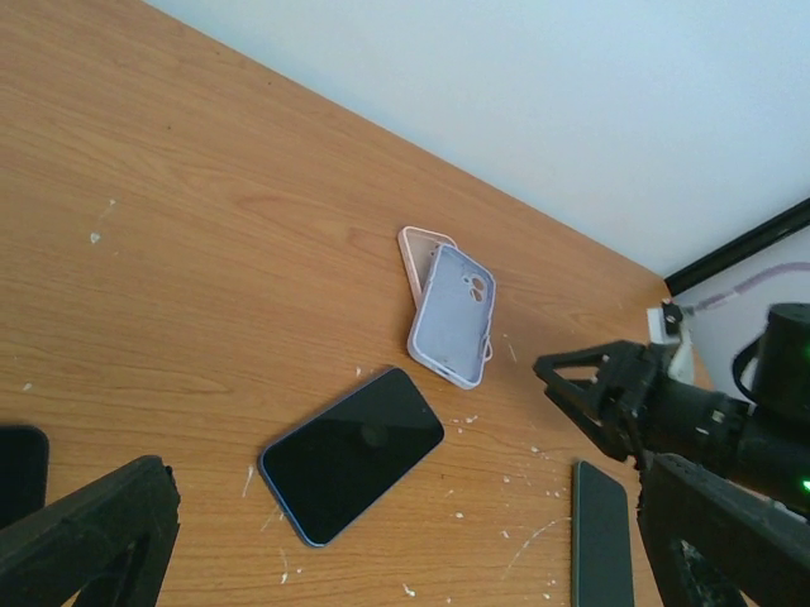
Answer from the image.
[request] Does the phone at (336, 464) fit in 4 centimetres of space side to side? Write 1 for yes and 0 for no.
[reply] 0
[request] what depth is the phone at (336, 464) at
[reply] Along the camera's viewing axis, the phone at (336, 464) is 33.4 centimetres out.
